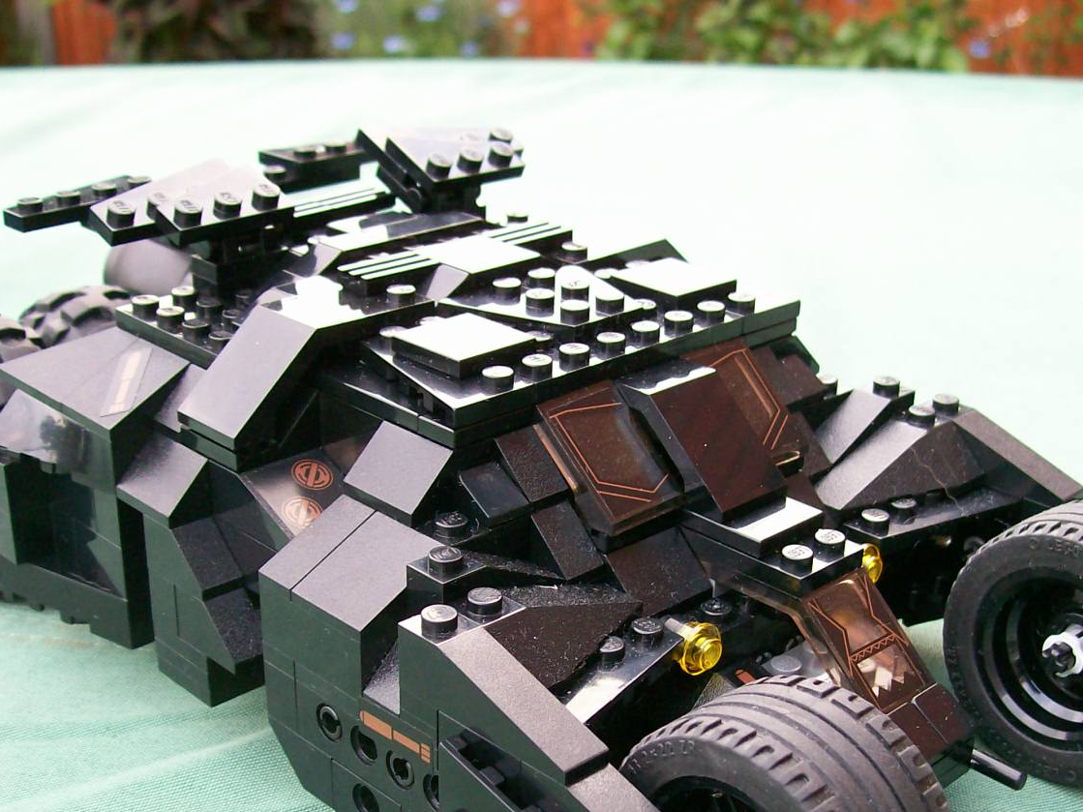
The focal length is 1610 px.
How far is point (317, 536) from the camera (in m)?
0.24
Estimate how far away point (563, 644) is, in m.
0.22
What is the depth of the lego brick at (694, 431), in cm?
25.4
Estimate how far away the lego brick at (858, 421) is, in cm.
28.3
